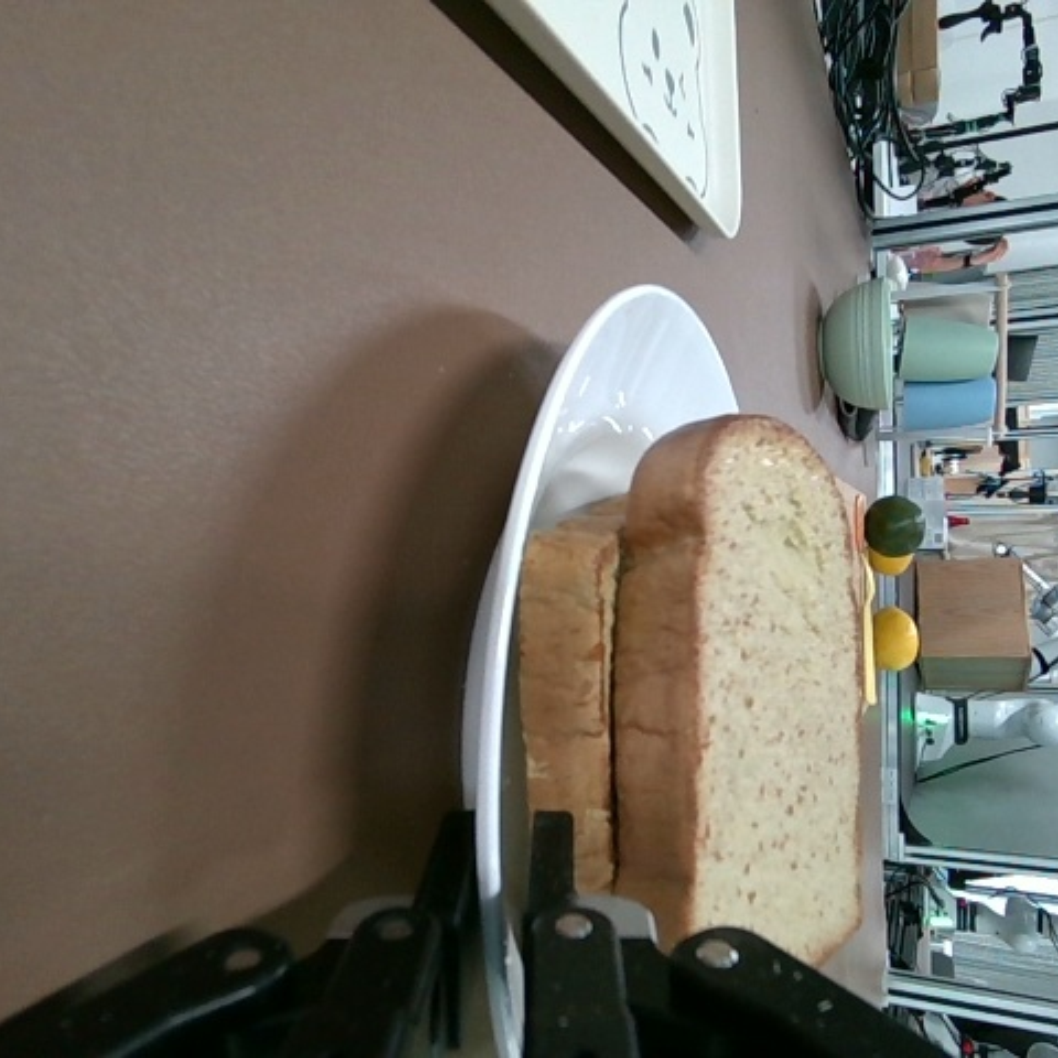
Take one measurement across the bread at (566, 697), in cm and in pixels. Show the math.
Physical size: about 1.8 cm
Opposite edges: (521, 697), (609, 698)
Apparent size = sqrt((609 - 521)^2 + (698 - 697)^2) = 88 px
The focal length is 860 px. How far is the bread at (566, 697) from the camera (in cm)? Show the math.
Distance = focal length * physical size / apparent size = 860 * 1.8 / 88 = 17.6 cm
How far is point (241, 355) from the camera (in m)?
0.132
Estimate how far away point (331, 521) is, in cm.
15.0
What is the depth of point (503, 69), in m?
0.215
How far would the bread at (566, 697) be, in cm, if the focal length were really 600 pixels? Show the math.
Distance = focal length * physical size / apparent size = 600 * 1.8 / 88 = 12.3 cm
